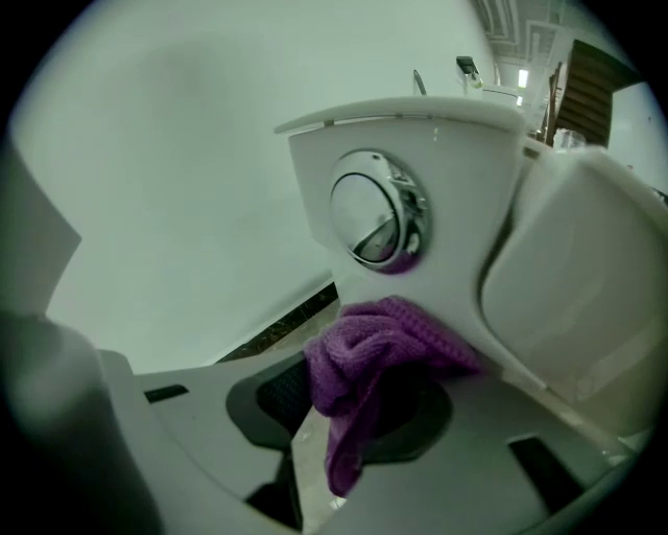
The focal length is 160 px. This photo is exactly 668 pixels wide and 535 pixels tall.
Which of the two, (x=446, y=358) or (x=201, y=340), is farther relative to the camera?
(x=201, y=340)

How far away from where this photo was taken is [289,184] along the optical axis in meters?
0.313

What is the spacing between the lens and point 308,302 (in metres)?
0.528

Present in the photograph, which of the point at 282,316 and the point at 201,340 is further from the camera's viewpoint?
the point at 282,316

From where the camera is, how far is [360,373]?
78 mm

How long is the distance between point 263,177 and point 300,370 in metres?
0.329

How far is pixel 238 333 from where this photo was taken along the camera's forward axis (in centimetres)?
39.6

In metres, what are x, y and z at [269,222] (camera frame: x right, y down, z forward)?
(-0.146, -0.102, 0.325)

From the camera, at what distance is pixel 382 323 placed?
0.087 metres

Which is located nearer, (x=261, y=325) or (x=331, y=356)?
(x=331, y=356)

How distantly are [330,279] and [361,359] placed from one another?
0.477m

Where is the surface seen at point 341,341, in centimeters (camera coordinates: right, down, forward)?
(0.3, 4.2, 8.5)

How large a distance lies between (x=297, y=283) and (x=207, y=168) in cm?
36.0

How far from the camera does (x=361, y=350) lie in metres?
0.078

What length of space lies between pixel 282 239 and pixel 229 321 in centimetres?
26.0

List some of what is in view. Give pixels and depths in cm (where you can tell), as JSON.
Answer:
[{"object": "purple cloth", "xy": [365, 350], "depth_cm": 7.8}, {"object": "toilet tank", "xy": [459, 199]}, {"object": "flush button", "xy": [378, 222]}]

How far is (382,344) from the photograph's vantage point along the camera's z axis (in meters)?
0.078

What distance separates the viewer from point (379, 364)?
79mm
